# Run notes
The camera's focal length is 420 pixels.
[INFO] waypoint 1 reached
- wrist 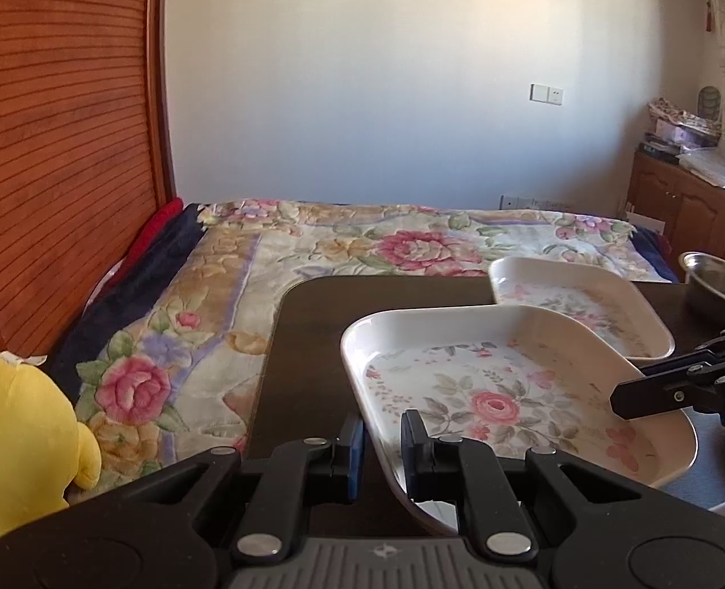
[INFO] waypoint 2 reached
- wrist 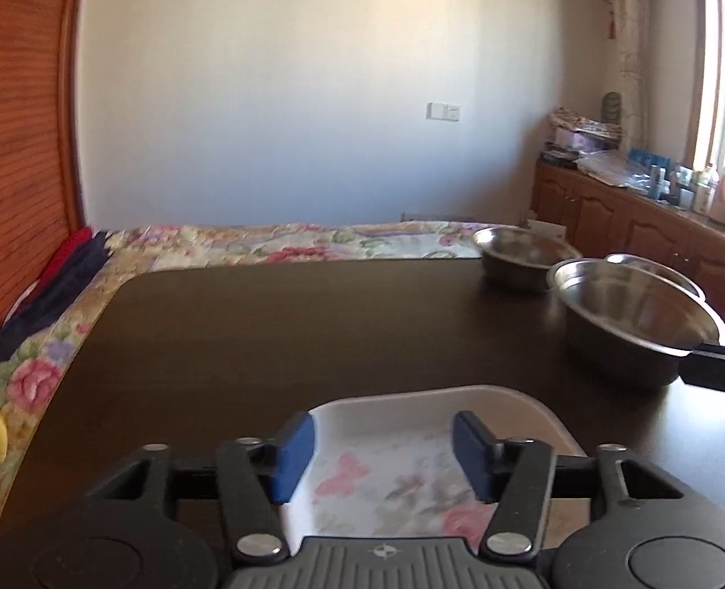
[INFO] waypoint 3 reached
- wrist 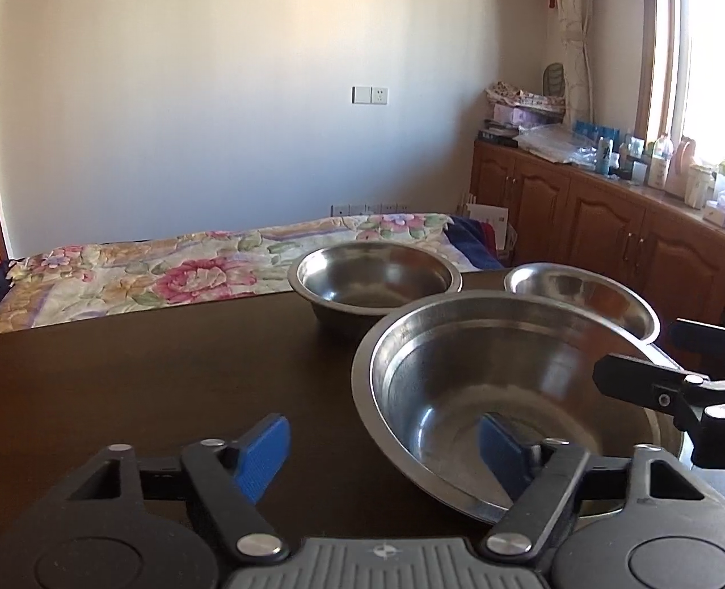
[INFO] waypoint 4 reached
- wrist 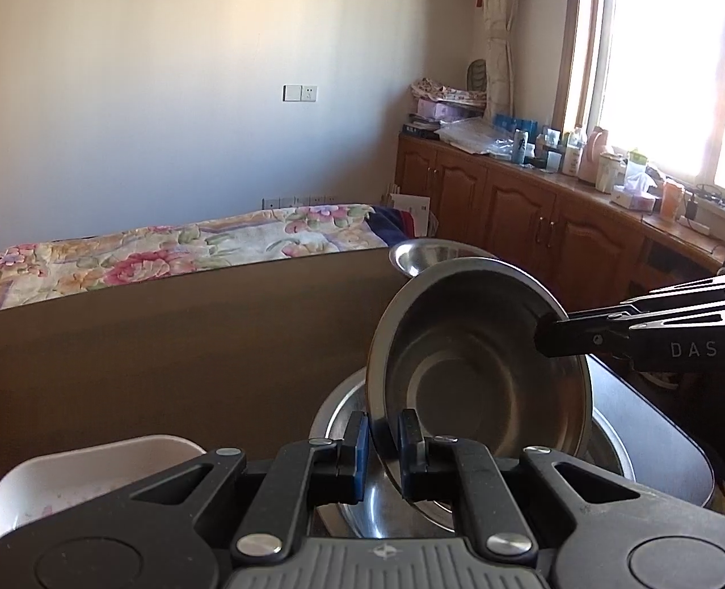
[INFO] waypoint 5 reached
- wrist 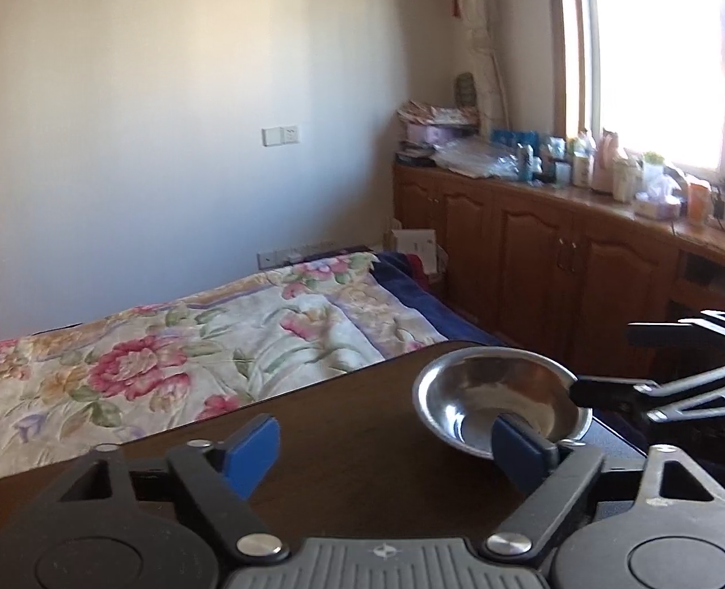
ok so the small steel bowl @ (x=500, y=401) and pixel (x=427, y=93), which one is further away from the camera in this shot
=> pixel (x=427, y=93)
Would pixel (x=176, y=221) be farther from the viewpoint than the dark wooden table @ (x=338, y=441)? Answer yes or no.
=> yes
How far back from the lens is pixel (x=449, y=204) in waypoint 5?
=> 1.8m
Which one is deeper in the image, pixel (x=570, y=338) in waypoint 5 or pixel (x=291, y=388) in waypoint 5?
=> pixel (x=570, y=338) in waypoint 5
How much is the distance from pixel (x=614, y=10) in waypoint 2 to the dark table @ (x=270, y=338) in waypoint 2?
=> 2.4m
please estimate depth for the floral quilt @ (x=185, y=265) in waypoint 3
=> 1.0m
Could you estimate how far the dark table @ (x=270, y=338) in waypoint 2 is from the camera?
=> 0.3m
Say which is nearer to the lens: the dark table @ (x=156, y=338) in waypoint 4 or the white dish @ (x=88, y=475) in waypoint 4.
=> the white dish
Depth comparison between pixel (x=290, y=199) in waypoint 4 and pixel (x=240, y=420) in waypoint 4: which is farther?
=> pixel (x=290, y=199) in waypoint 4
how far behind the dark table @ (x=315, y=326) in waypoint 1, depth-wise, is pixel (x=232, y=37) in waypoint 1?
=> 1.3m
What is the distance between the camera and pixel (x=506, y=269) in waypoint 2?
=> 0.4m
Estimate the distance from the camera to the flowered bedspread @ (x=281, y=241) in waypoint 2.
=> 1.3m
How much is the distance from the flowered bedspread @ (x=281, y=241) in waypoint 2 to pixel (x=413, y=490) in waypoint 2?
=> 1.2m
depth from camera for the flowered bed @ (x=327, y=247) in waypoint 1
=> 1.0m
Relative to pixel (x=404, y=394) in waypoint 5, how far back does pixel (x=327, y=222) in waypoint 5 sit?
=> 1.7m
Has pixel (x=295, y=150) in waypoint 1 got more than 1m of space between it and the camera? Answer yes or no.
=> yes
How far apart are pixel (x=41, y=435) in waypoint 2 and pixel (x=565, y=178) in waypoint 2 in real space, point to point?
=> 2.2m
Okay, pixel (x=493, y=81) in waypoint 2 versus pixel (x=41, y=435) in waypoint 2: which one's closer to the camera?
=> pixel (x=41, y=435) in waypoint 2
